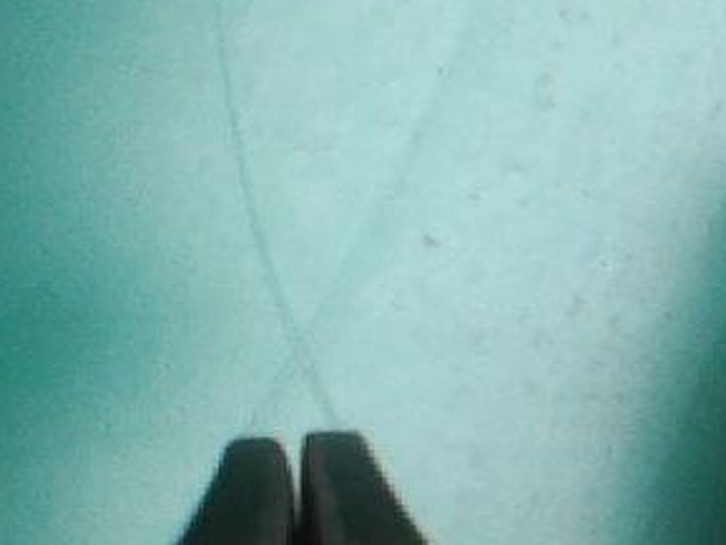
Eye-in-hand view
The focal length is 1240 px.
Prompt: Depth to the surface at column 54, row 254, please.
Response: 0.237 metres.

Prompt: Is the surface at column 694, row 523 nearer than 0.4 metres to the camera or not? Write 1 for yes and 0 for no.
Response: 1

